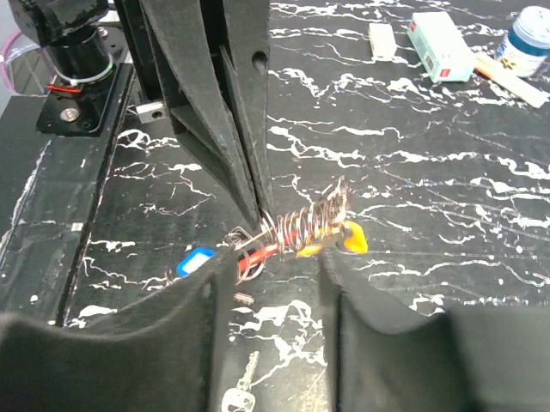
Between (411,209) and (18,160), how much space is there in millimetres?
429

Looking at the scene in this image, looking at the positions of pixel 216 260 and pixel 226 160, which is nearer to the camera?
pixel 216 260

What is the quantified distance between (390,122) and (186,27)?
36.4 centimetres

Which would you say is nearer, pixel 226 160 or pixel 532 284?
pixel 226 160

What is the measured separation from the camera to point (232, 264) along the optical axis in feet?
0.44

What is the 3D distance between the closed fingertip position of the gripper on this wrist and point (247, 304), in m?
0.21

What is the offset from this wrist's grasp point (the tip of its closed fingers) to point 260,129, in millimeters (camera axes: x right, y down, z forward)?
(-7, -56, 30)

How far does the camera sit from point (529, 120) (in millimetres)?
483

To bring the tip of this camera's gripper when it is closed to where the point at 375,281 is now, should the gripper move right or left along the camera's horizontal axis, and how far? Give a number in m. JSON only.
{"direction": "right", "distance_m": 0.099}

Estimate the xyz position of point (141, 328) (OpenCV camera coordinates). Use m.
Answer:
(-0.024, 0.022, 0.069)

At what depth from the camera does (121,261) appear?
1.182 ft

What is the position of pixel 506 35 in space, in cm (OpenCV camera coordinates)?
(33.2, -24.4, 51.3)

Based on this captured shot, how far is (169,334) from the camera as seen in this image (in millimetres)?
67

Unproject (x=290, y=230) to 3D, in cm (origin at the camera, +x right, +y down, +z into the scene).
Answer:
(0.9, 1.3, 20.1)

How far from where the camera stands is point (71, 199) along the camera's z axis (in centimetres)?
39.4

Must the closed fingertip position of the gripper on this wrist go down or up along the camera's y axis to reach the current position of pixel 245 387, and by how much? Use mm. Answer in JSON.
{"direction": "down", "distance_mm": 131}

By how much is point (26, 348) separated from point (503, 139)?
0.54 meters

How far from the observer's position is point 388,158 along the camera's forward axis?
439 millimetres

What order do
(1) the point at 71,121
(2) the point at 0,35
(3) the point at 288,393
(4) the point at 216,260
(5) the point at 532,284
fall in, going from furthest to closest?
(2) the point at 0,35, (1) the point at 71,121, (5) the point at 532,284, (3) the point at 288,393, (4) the point at 216,260

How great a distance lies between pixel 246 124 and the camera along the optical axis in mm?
177

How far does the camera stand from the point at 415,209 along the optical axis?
404mm

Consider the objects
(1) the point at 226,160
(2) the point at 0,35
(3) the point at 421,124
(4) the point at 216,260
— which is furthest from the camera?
(2) the point at 0,35

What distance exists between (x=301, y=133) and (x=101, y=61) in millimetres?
253

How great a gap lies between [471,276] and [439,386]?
0.38 meters

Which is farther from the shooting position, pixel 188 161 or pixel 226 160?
pixel 188 161

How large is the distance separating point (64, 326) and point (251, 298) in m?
0.16

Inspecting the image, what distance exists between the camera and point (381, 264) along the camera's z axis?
369 millimetres
